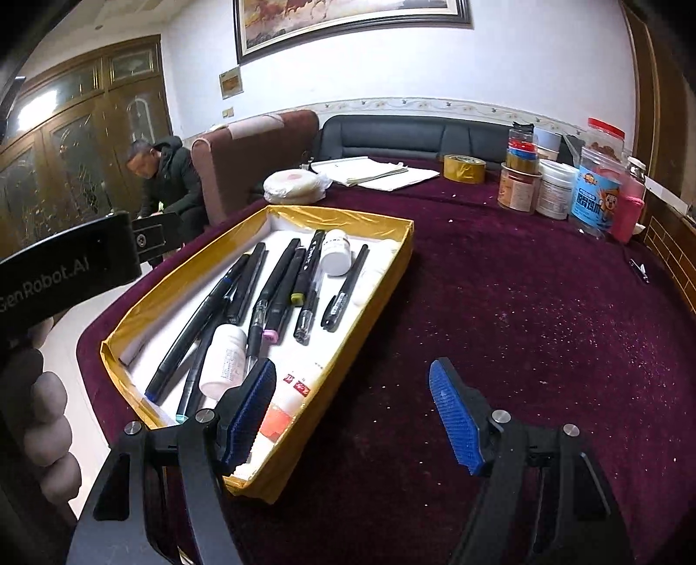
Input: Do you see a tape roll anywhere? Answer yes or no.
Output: Yes.
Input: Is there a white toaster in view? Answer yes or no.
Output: No.
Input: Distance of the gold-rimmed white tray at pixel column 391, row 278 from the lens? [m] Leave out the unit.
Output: 0.25
